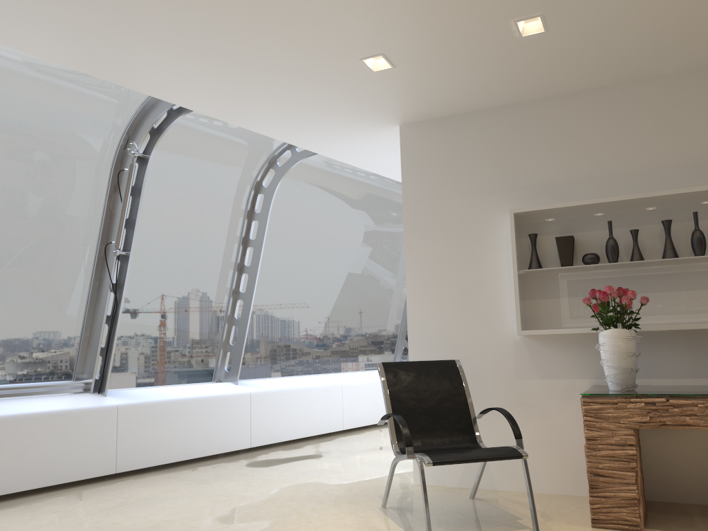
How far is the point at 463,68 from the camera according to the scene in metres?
4.13

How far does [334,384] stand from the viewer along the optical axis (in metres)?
7.62

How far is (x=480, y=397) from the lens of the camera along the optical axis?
461 cm

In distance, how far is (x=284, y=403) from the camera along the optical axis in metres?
6.91

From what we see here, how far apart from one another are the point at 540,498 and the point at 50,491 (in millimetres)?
3747

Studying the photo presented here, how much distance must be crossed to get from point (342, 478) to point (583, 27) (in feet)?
12.3

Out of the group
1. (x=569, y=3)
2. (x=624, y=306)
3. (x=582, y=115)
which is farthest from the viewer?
(x=582, y=115)

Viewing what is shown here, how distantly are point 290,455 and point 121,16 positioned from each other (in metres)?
4.39

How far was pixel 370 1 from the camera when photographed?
3302 millimetres

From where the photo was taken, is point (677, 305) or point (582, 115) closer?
point (677, 305)

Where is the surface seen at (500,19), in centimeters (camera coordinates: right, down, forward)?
(84, -141, 352)

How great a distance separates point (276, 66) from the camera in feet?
13.2

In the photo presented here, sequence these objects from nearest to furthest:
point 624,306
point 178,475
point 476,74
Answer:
1. point 624,306
2. point 476,74
3. point 178,475

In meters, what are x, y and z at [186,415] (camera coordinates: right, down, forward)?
(-1.61, 1.43, 5.88)

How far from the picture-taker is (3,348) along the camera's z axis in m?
5.04

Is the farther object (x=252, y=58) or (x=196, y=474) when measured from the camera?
(x=196, y=474)

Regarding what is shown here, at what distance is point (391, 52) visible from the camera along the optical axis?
12.7 feet

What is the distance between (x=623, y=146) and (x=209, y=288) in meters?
4.23

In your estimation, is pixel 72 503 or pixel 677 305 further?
pixel 72 503

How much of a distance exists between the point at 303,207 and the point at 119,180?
243cm

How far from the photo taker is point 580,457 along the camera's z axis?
4.27 meters

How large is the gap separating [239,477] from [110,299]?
6.57ft

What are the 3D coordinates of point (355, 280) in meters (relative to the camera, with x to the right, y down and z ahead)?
(0.01, 0.20, 8.42)
